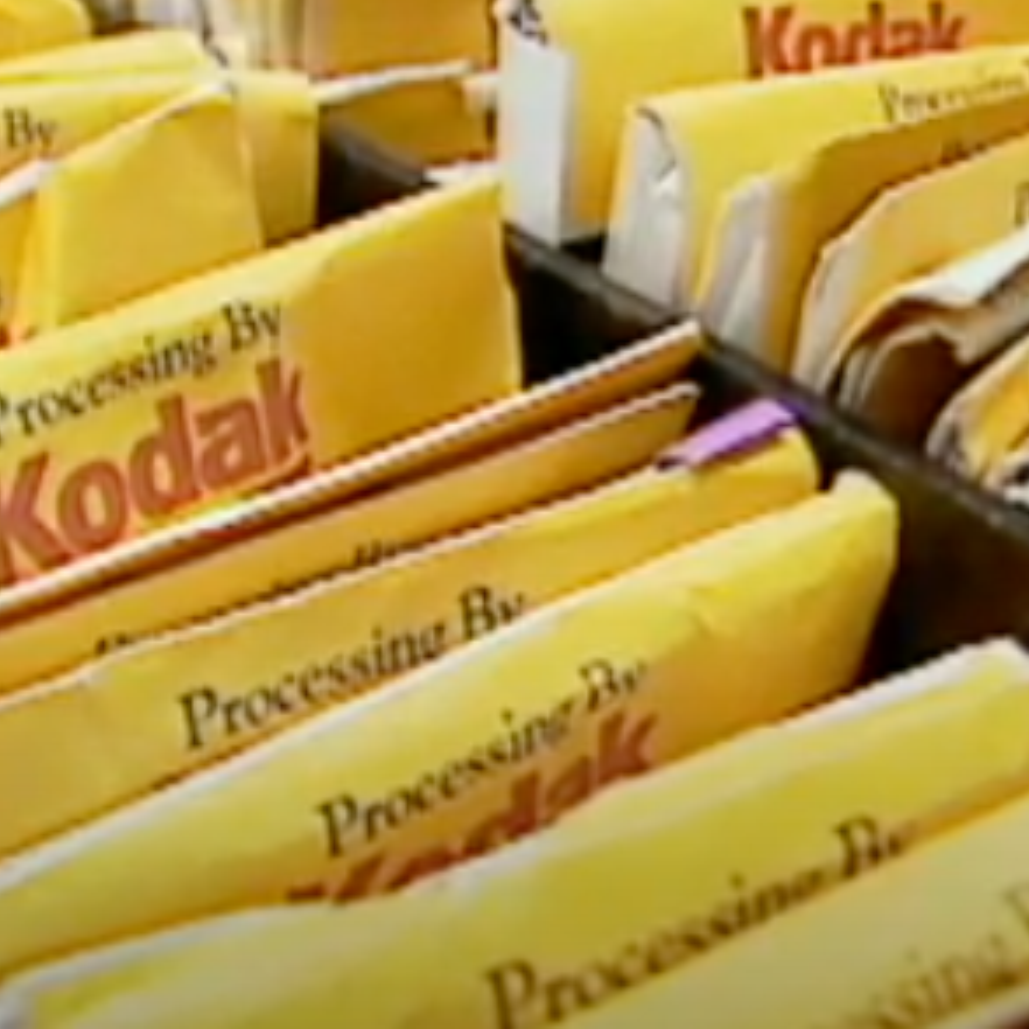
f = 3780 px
Operator: Now find how far the yellow kodak envelope located at (124, 680) is from the purple marker on envelope located at (729, 435). Give it in cm. Return JSON.
Robot: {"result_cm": 12.9}
Operator: What is the real-world size of the purple marker on envelope located at (729, 435) at its longest (cm)? Return JSON.
Robot: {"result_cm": 2.4}
